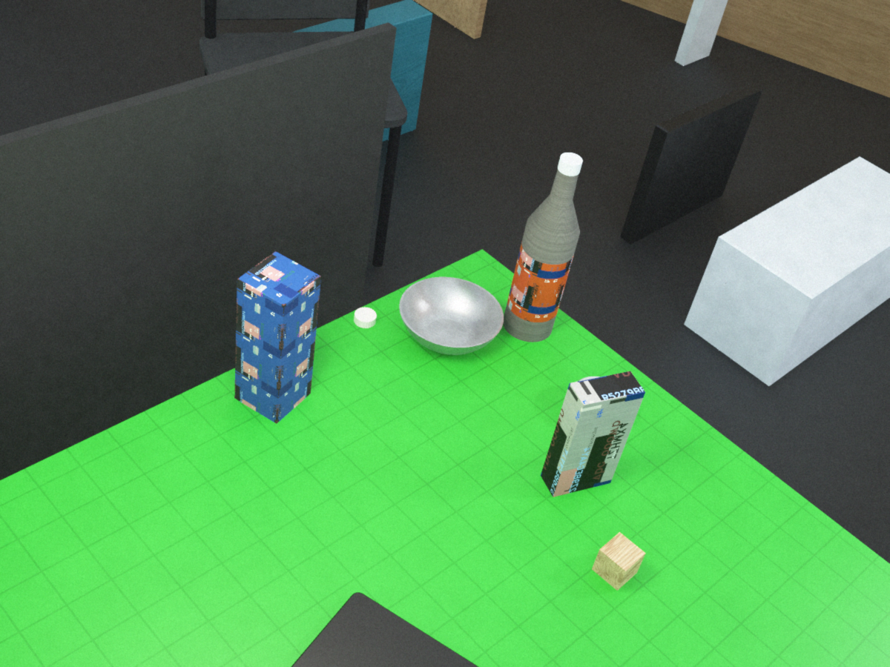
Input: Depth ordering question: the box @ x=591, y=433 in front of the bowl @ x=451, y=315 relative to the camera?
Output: Yes
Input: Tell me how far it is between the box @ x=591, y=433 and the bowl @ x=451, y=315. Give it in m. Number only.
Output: 0.37
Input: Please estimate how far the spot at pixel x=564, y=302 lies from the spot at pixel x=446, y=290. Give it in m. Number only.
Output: 1.29
